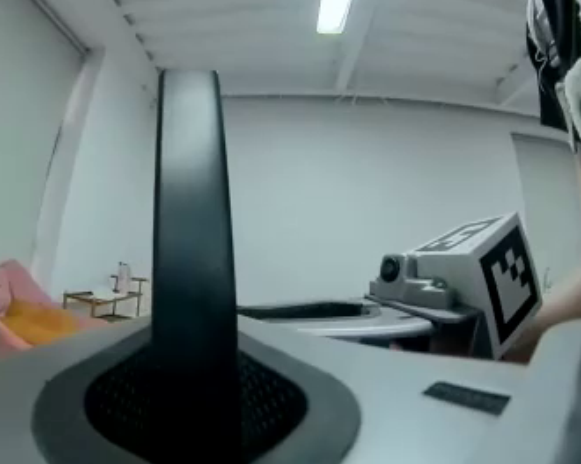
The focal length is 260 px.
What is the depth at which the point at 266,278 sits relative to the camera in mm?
2450

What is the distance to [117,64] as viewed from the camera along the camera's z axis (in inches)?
61.66

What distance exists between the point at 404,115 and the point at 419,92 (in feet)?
0.96

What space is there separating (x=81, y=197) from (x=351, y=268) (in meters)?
2.32

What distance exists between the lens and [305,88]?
8.210 ft

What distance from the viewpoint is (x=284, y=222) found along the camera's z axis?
2523 mm

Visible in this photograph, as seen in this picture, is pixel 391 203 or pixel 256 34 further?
pixel 391 203

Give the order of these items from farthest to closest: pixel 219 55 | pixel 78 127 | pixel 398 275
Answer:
pixel 219 55
pixel 78 127
pixel 398 275

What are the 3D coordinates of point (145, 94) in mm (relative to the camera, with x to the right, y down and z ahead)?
(-1376, -1386, 2136)

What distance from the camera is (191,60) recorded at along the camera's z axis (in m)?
2.15

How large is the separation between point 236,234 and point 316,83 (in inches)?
66.75

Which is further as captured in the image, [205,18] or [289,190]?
[289,190]

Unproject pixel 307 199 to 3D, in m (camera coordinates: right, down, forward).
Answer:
(0.161, -0.300, 2.573)

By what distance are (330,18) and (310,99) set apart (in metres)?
1.28

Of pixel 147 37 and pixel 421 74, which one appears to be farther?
pixel 421 74

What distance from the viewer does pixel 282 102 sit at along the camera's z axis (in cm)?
264.4

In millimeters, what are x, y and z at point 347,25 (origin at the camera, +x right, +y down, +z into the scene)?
(542, -1486, 1724)

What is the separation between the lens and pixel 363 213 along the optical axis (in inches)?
103.51

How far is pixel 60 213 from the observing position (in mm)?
1265

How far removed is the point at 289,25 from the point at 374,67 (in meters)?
0.99

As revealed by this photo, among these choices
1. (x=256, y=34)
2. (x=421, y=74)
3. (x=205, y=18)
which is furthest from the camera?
(x=421, y=74)

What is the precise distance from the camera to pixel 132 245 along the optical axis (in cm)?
224.3

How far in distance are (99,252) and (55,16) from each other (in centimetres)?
186.4
